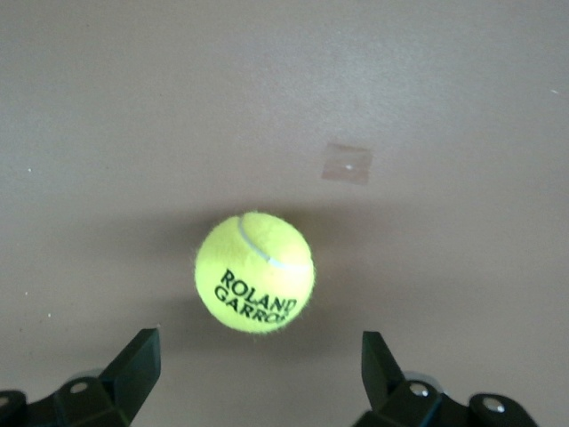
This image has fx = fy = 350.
> Lateral offset, tool tip to the tennis ball?
Left 0.2 in
> How far does the camera sit from the tennis ball?
(1) 13.3 in
(2) 6.8 in
2
> For pointing straight at the tennis ball, is the needed shift up or down in the camera frame?
(1) up
(2) down
1
